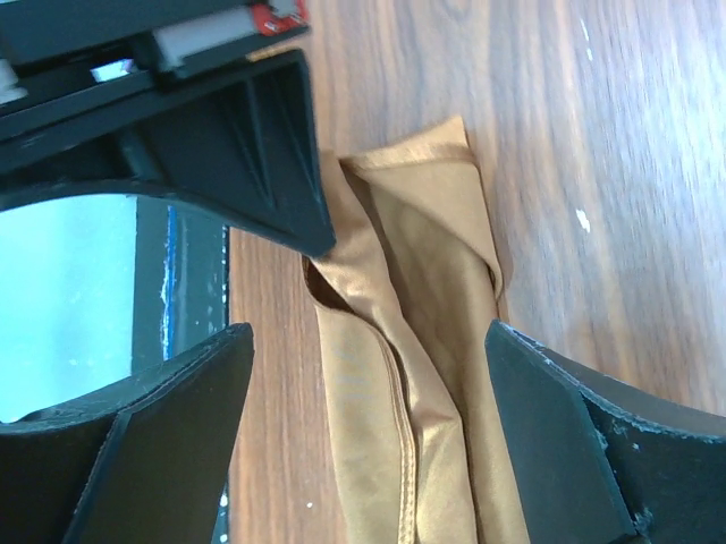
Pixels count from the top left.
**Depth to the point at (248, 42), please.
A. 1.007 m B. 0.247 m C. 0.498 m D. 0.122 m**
D

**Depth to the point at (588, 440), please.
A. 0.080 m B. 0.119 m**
A

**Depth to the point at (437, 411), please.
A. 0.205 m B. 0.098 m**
A

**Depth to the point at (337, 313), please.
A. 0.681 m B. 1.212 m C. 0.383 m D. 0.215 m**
D

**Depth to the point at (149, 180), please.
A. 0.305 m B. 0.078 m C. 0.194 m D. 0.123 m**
D

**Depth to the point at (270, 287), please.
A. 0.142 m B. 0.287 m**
B

